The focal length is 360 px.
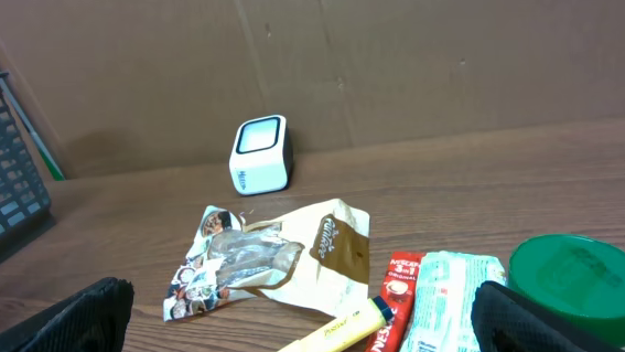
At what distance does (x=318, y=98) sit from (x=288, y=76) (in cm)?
6.5

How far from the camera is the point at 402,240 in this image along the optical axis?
15.53 inches

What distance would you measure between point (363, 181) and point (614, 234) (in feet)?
0.939

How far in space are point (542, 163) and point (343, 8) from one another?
35.4 cm

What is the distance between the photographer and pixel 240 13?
59.2 centimetres

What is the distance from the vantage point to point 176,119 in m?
0.754

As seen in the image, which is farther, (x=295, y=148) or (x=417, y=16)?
(x=295, y=148)

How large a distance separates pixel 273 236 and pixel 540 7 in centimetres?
46.1

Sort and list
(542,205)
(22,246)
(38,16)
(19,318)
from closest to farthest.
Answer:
(542,205)
(19,318)
(22,246)
(38,16)

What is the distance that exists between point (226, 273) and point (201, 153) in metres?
0.465

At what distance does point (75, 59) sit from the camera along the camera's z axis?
0.757 meters

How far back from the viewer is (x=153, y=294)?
41.4cm

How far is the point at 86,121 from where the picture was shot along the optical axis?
84.9cm

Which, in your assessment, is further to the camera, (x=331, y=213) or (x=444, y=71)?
(x=444, y=71)

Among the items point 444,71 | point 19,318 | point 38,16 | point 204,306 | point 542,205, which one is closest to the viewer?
point 204,306

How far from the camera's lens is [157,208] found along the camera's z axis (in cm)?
62.7

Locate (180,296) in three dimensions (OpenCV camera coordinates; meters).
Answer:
(-0.138, 0.125, 0.372)

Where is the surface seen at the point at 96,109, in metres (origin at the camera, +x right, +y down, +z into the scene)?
(-0.507, -0.155, 0.816)

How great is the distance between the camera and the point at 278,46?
60.3 centimetres

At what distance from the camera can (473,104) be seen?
0.564m

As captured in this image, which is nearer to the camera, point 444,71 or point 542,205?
point 542,205

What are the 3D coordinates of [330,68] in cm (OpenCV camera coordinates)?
(2.9, -18.0, 59.8)

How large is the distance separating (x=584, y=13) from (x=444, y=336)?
468 mm
